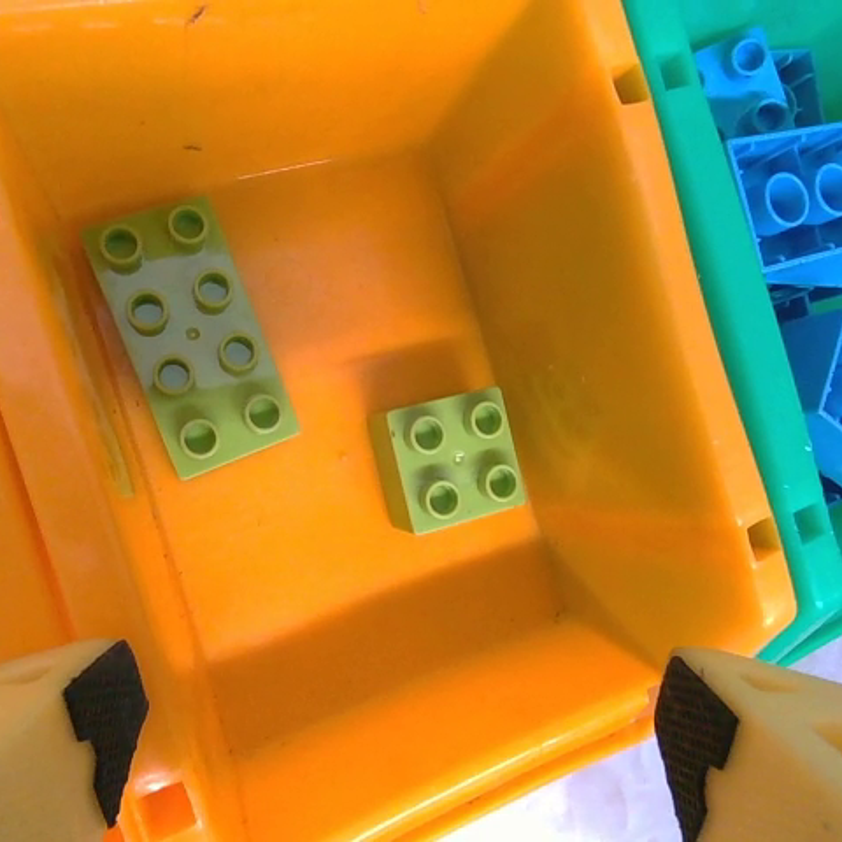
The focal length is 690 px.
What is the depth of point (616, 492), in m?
0.159
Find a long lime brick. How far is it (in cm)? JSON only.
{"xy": [192, 334], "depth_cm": 16.4}
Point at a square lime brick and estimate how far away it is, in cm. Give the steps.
Location: (448, 458)
Edges: (438, 400), (466, 519)
Size in the image = sqrt((466 - 438)^2 + (519 - 400)^2) = 122 px
Physical size: about 3.1 cm
Depth = focal length * physical size / size in the image = 690 * 3.1 / 122 = 17.5 cm
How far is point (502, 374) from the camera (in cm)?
19.2
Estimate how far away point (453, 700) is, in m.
0.176
